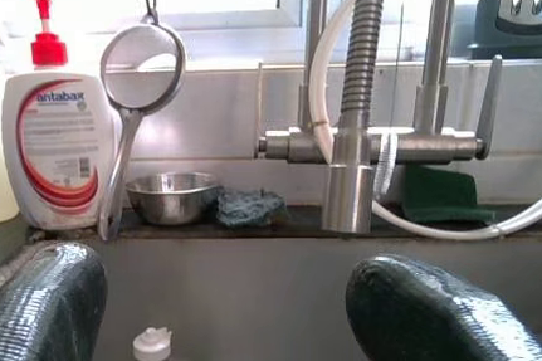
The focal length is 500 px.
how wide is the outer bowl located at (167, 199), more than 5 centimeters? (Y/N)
Y
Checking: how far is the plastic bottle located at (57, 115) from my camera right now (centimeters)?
About 40 centimeters
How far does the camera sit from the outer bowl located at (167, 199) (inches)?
About 16 inches
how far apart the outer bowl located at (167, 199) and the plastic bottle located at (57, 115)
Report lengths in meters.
About 0.11 meters
